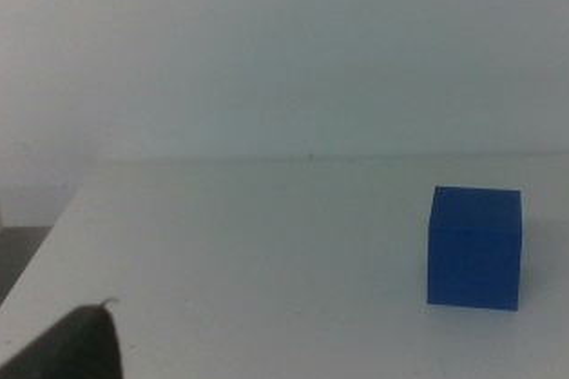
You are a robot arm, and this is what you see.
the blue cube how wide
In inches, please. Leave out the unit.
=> 2.0
